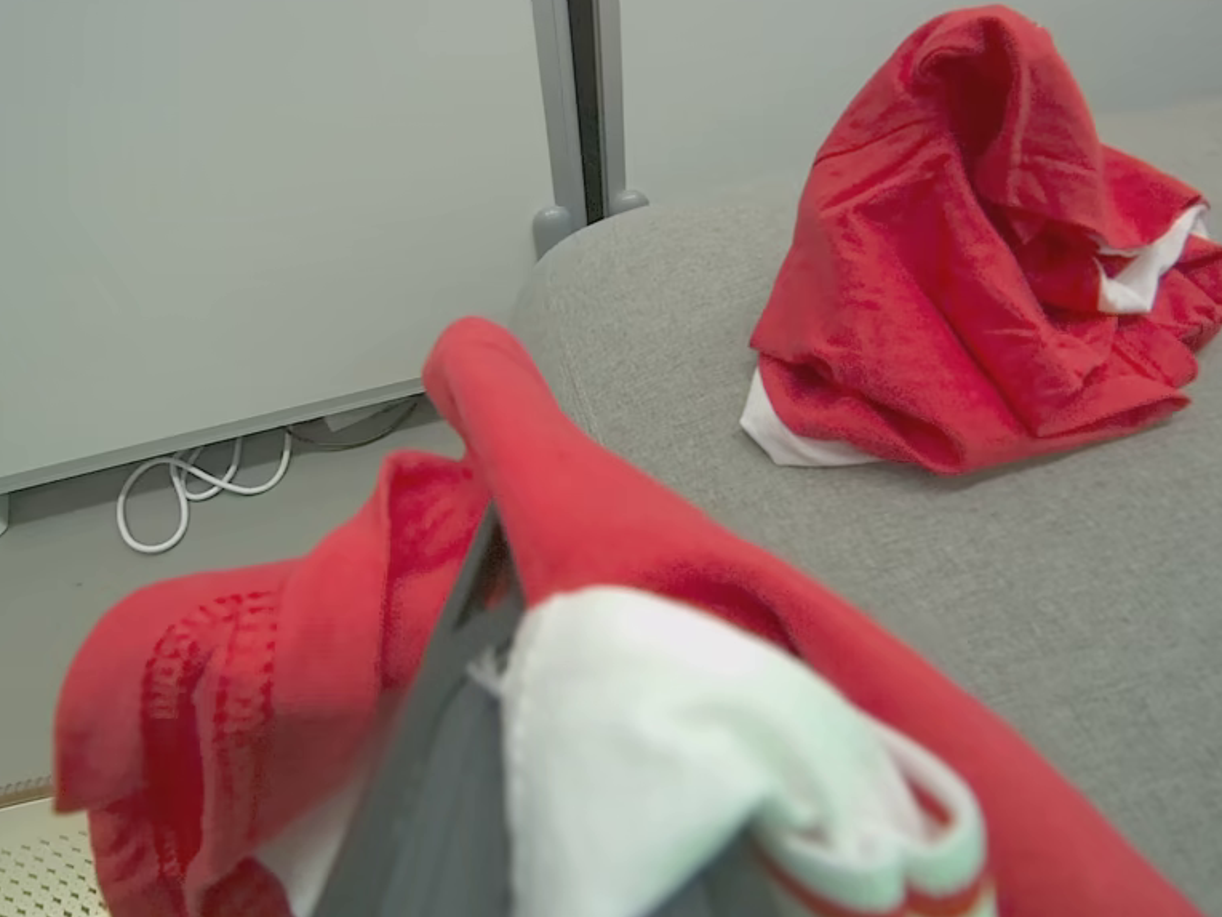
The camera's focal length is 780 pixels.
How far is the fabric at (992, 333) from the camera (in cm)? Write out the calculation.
True size ≈ 14.0 cm
Edge pixels: (819, 151), (1095, 441)
Size in pixels = √((1095 - 819)² + (441 - 151)²) = 400 px
Depth = focal length × true size / size in pixels = 780 × 14.0 / 400 = 27.3 cm
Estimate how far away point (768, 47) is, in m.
0.71
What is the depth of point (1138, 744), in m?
0.20
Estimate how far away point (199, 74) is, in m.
0.62
